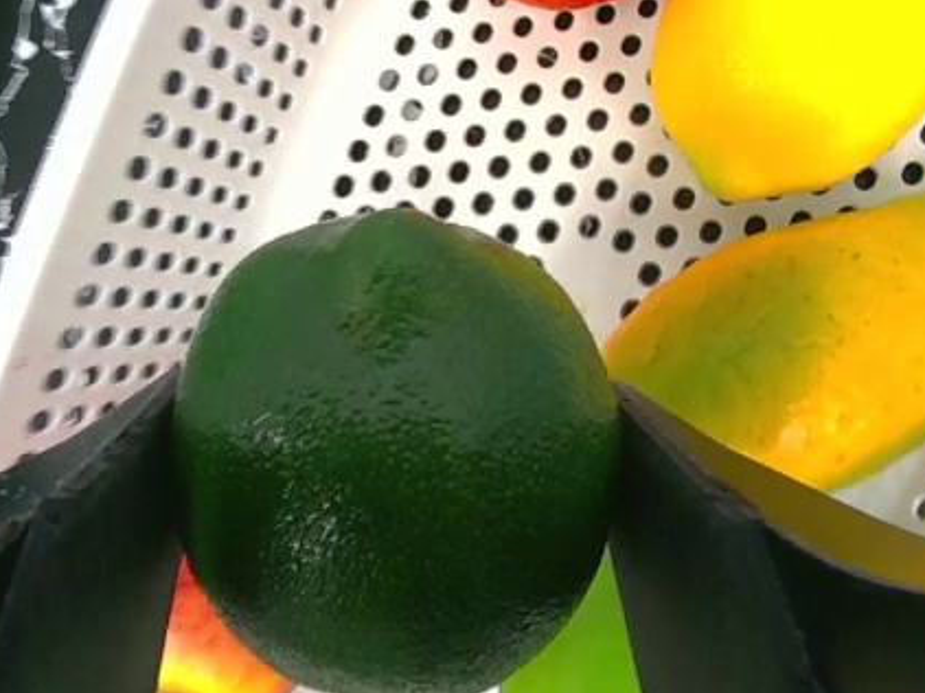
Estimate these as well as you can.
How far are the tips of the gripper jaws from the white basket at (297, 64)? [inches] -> My estimate: 5.3 inches.
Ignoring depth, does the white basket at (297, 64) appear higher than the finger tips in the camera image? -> Yes.
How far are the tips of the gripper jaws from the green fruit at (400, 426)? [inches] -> My estimate: 1.7 inches.
